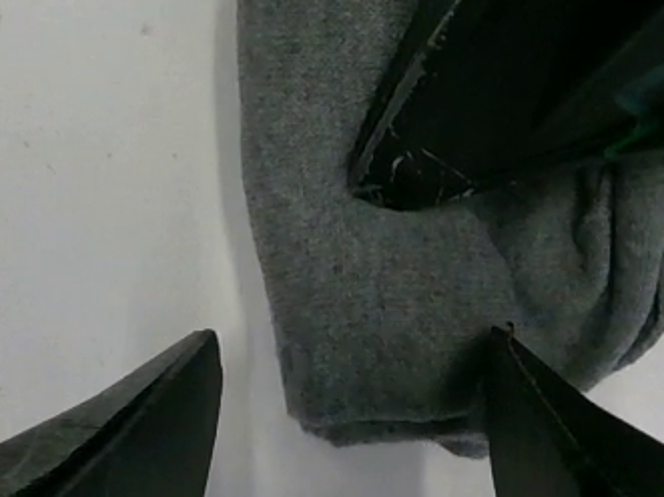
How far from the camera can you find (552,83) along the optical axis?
0.381 ft

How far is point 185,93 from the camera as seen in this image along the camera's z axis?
160 millimetres

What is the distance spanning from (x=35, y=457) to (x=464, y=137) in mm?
79

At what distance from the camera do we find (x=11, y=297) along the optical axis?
0.166 metres

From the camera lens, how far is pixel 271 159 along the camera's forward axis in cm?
14.4

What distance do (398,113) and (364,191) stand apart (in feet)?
0.067

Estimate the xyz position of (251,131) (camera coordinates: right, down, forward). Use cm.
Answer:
(-1.4, -2.1, 14.4)

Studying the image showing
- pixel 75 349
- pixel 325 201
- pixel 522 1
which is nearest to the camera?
pixel 522 1

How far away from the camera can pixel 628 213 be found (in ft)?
0.511

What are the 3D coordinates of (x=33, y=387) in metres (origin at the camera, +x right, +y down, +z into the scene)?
(-0.063, 0.030, 0.171)

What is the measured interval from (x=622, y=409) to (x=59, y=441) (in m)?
0.141

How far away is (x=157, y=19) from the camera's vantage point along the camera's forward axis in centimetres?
15.6

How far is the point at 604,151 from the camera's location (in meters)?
0.126

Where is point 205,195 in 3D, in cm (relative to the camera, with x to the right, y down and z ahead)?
(-2.6, -1.1, 16.5)

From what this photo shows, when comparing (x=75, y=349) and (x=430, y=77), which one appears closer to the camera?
(x=430, y=77)

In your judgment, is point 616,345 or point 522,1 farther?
point 616,345

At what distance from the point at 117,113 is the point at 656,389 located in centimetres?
14.0

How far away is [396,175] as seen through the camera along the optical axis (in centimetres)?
13.8

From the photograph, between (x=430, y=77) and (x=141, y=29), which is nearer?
(x=430, y=77)

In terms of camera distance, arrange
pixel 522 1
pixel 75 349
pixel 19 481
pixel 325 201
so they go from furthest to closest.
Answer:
pixel 75 349 → pixel 325 201 → pixel 522 1 → pixel 19 481

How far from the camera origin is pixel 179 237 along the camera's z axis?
16.7 cm

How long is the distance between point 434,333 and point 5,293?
0.088 m
